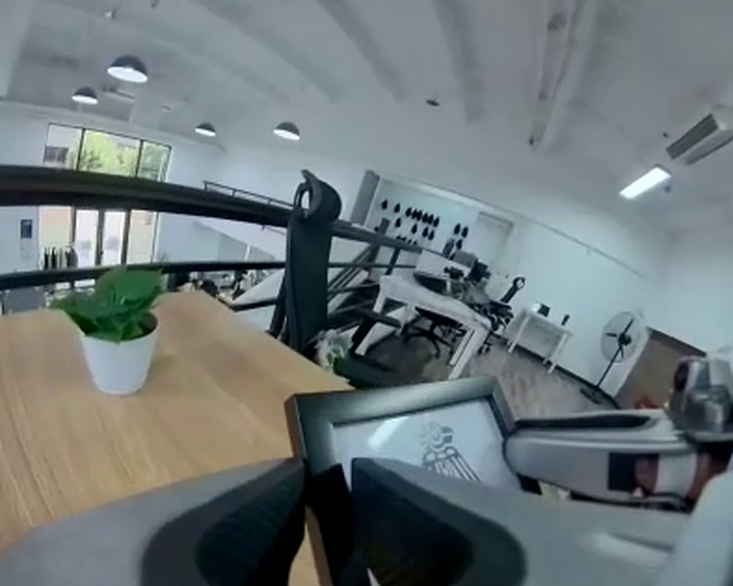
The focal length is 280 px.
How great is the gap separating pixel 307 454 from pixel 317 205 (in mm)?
823

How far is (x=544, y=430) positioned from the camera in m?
0.143

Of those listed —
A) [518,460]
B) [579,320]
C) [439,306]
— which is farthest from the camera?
[579,320]

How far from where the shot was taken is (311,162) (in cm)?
610.8

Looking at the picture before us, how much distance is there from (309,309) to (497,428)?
3.084 feet

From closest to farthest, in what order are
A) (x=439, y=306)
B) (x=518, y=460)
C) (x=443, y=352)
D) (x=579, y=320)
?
(x=518, y=460)
(x=439, y=306)
(x=443, y=352)
(x=579, y=320)

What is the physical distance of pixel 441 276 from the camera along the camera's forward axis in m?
2.106

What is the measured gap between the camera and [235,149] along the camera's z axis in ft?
21.799

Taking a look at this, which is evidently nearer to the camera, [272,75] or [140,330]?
[140,330]

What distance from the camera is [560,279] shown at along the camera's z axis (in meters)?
4.502

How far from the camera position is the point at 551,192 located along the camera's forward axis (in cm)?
443.5

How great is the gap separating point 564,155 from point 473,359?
3.915 m

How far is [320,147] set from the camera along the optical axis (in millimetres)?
5982

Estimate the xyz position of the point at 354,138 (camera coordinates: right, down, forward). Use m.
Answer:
(-0.193, -3.295, 5.692)

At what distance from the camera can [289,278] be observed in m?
0.826

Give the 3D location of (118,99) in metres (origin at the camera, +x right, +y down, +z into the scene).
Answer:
(-4.824, -4.173, 3.866)

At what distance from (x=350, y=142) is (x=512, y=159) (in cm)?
319.8

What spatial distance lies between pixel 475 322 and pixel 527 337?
363.0 centimetres

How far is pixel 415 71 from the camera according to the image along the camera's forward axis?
3952mm

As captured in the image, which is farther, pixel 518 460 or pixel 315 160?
pixel 315 160

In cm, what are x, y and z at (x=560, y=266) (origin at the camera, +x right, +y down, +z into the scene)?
(336.5, -50.4, 450.1)

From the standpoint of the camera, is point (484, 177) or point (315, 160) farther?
point (315, 160)

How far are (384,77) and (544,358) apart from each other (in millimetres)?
5574
